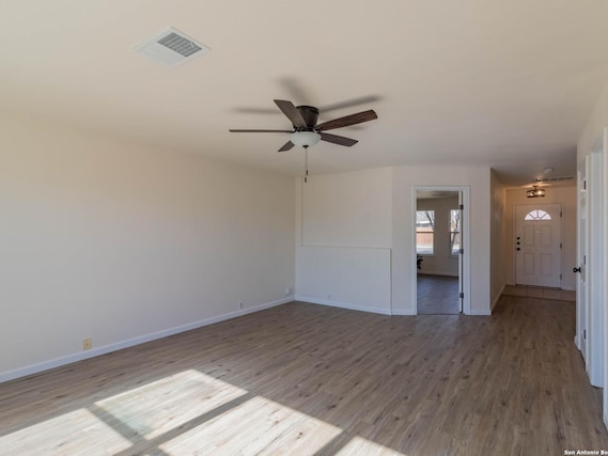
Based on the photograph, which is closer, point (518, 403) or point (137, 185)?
point (518, 403)

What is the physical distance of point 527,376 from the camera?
9.95ft

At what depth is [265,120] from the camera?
10.3 feet

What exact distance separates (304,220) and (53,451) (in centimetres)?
490

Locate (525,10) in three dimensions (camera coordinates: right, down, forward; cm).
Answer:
(109, -108, 155)

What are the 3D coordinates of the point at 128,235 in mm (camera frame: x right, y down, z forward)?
(-2112, 91, 3954)

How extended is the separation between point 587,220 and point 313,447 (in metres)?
3.26

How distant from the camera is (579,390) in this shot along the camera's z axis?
2752 millimetres

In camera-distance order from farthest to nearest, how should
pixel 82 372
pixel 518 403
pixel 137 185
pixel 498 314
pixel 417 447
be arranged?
pixel 498 314 > pixel 137 185 > pixel 82 372 > pixel 518 403 > pixel 417 447

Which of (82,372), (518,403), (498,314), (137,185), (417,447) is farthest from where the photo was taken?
(498,314)

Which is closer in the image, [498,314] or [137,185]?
[137,185]

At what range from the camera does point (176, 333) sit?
14.5 ft

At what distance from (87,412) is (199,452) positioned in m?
1.10

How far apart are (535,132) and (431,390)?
114 inches

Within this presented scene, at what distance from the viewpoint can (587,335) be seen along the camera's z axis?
3126 mm

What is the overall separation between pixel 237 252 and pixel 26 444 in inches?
133

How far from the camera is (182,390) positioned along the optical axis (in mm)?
2878

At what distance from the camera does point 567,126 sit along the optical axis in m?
3.18

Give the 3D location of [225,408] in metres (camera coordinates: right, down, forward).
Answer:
(-0.62, 1.44, 2.58)

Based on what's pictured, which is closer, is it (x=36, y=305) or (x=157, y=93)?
(x=157, y=93)

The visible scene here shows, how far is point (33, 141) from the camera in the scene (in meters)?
3.23

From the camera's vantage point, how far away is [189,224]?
4.61 meters

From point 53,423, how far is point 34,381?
0.94 meters
